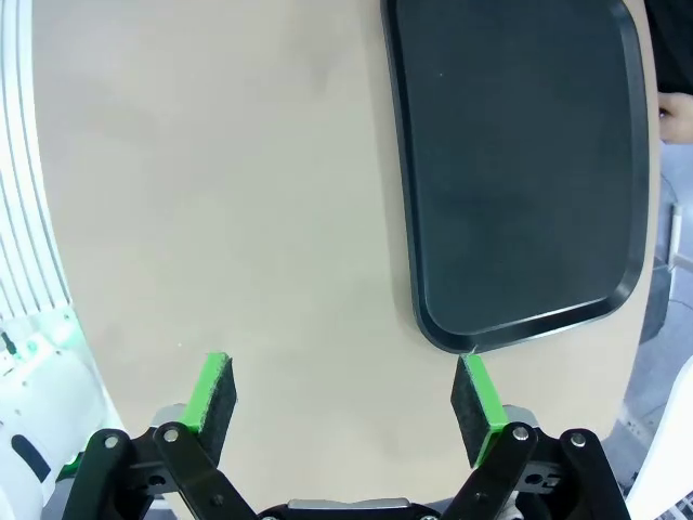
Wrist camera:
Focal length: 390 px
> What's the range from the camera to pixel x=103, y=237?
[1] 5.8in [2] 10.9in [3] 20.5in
2
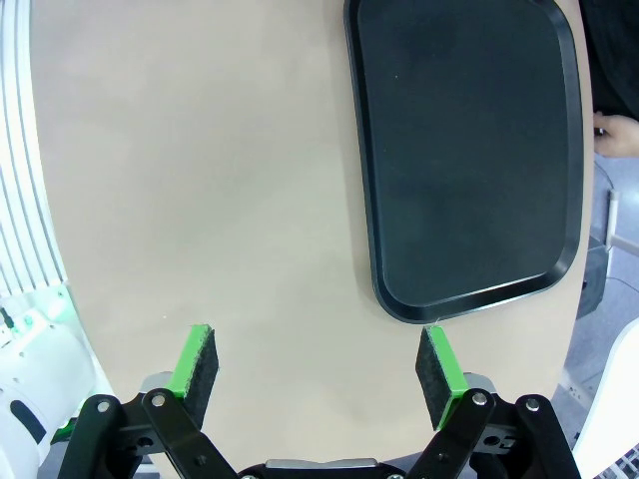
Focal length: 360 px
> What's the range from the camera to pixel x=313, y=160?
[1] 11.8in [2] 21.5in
1
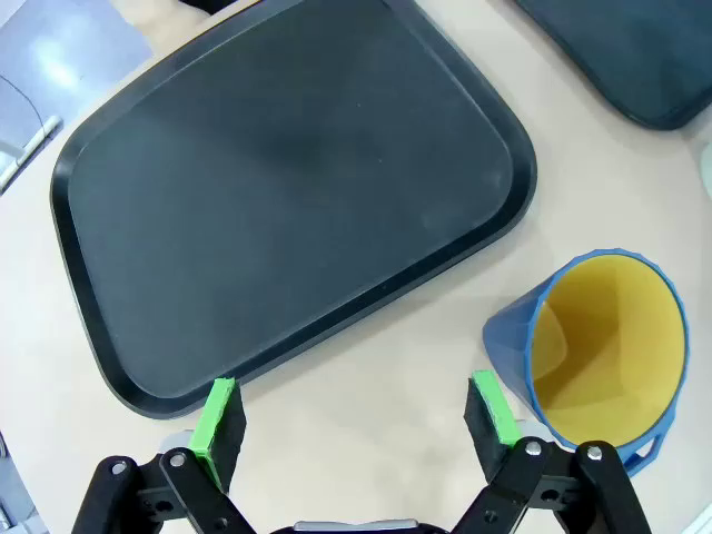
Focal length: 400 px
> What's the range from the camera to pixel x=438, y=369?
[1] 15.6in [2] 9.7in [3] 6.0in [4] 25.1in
2
